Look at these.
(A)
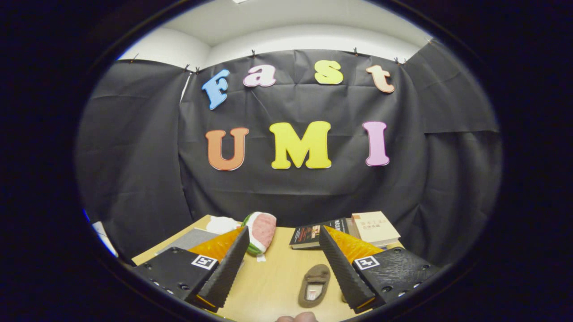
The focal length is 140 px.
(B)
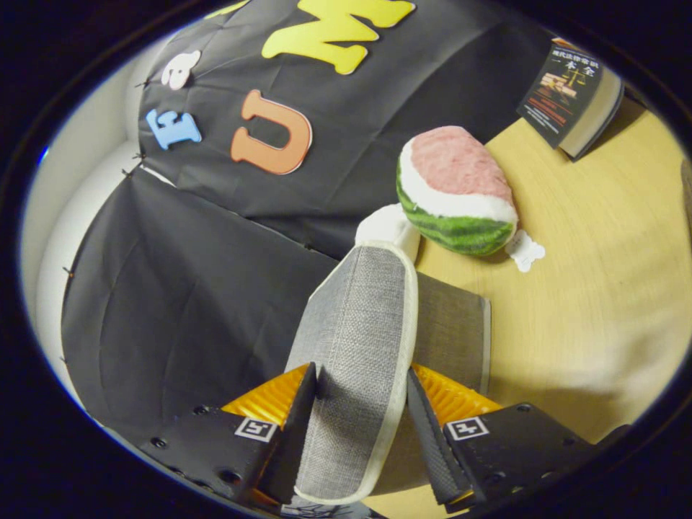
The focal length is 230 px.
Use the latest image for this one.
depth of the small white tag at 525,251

21.8 cm.

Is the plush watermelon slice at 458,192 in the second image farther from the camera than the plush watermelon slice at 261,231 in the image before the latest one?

No.

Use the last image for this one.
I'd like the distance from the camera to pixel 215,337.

84.3 cm.

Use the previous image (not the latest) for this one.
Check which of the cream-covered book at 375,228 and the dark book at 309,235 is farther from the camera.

The dark book.

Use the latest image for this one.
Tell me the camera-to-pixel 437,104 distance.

40.3 cm.

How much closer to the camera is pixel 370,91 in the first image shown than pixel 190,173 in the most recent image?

14.1 cm.

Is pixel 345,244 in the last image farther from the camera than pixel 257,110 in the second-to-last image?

Yes.

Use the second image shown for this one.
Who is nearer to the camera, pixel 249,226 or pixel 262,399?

Pixel 262,399.

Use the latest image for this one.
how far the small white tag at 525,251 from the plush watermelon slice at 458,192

11.9 cm.

